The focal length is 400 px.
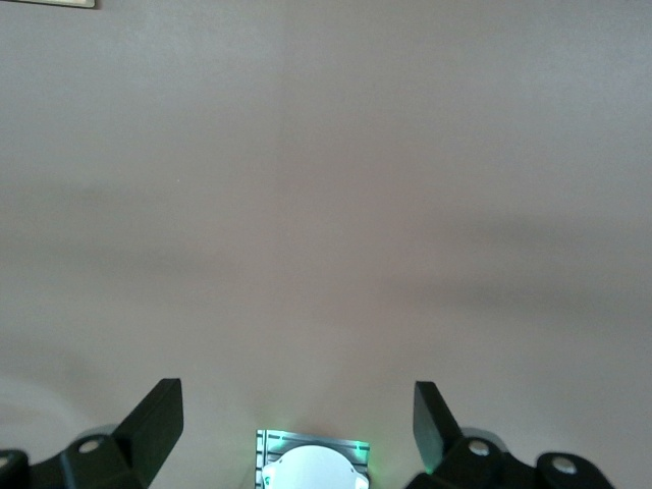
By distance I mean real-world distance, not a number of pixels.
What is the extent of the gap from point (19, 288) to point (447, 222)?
2.177 feet

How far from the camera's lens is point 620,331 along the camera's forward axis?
0.560 meters

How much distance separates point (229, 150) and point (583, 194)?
1.523 ft

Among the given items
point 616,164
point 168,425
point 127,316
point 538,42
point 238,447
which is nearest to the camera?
point 168,425

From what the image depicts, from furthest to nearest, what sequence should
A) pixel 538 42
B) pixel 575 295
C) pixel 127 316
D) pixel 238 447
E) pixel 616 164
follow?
pixel 238 447, pixel 127 316, pixel 575 295, pixel 616 164, pixel 538 42

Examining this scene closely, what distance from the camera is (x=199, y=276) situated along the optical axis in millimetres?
588

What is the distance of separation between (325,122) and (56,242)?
0.442m

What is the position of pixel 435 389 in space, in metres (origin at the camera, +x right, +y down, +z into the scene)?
(0.037, 0.050, 0.137)

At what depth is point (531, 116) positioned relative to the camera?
0.480 m

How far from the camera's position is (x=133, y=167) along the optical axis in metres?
0.542

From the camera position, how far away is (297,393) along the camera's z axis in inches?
25.28

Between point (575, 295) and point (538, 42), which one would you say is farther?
point (575, 295)

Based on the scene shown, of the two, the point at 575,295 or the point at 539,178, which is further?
the point at 575,295

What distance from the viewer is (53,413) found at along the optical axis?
69.6 centimetres

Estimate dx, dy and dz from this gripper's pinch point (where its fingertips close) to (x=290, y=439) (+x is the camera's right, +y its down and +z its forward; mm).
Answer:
(-54, 273, 511)

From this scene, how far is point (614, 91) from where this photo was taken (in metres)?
0.463

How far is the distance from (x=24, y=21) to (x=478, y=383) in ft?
2.611

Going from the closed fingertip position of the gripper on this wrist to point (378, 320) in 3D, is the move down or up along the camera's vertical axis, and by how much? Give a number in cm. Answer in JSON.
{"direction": "down", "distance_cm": 5.1}

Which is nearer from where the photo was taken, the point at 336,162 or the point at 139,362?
the point at 336,162

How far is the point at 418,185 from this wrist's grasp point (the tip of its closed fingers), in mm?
402

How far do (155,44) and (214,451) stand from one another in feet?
2.144

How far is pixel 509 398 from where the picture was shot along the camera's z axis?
0.611m

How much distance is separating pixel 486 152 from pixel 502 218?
92 millimetres

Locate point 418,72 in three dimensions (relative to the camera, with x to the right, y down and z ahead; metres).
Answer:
(0.108, -0.210, 0.475)

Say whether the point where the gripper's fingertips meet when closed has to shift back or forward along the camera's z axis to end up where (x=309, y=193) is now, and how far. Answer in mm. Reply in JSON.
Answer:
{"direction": "forward", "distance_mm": 370}

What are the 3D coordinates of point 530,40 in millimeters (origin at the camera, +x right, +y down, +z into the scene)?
(234, -239, 454)

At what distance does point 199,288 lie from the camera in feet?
1.951
